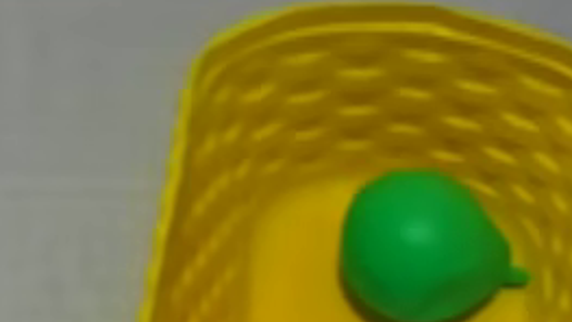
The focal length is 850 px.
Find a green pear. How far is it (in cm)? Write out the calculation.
Location: (429, 251)
Opposite edges: (374, 181), (458, 321)
Apparent size = √((458 − 374)² + (321 − 181)²) = 163 px
True size ≈ 6.8 cm
Distance = focal length × true size ÷ apparent size = 850 × 6.8 ÷ 163 = 35.5 cm
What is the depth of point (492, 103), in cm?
35.4
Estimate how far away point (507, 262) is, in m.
0.353
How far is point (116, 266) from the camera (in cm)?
36.0
